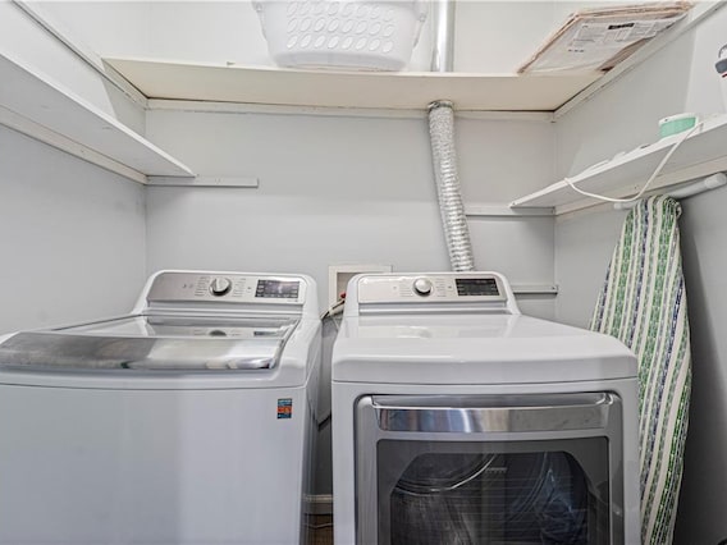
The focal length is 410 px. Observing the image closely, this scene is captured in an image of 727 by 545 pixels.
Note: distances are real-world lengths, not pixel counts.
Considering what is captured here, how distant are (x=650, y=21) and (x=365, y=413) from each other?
1322 mm

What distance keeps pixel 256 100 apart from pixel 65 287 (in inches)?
41.0

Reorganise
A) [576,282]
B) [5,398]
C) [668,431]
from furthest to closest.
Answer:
[576,282] > [668,431] > [5,398]

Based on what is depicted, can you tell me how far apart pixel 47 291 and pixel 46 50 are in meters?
0.68

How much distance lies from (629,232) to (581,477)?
79 centimetres

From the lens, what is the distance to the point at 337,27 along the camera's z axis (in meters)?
1.37

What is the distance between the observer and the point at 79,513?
805 mm

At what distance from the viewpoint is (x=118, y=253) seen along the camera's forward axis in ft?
5.15

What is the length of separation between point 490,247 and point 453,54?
873mm

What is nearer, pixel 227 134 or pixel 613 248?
pixel 613 248

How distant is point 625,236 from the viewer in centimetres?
129

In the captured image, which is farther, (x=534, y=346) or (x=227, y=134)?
(x=227, y=134)

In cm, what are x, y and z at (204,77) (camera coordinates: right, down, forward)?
(-60, -74, 153)

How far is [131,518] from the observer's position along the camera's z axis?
31.7 inches

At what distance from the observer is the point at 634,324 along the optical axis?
3.98ft

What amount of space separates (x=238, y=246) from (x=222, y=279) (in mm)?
349

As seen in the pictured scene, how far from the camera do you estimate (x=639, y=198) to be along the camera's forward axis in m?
1.28

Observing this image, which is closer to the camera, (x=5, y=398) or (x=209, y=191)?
(x=5, y=398)

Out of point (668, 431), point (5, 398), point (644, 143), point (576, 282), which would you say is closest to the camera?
point (5, 398)

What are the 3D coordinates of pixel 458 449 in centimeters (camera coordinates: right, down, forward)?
(19, 36, 82)

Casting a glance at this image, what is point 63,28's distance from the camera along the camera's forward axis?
1.19 m

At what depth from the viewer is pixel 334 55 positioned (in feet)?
4.57

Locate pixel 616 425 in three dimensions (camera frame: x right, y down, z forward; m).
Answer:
(0.51, 0.31, 0.84)
